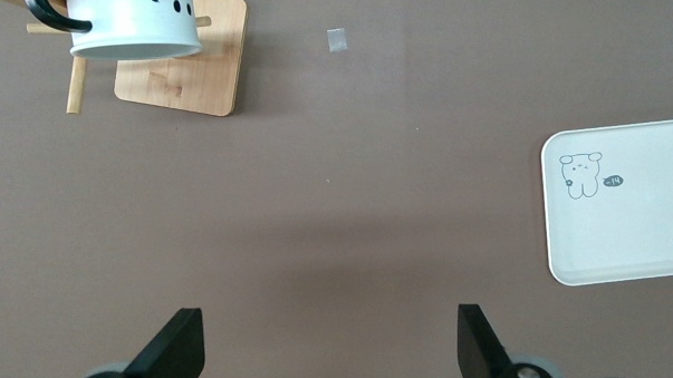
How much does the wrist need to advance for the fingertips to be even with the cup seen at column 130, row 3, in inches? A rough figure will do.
6
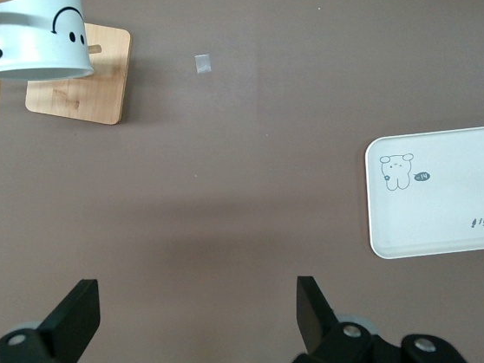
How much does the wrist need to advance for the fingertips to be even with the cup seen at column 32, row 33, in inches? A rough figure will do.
5
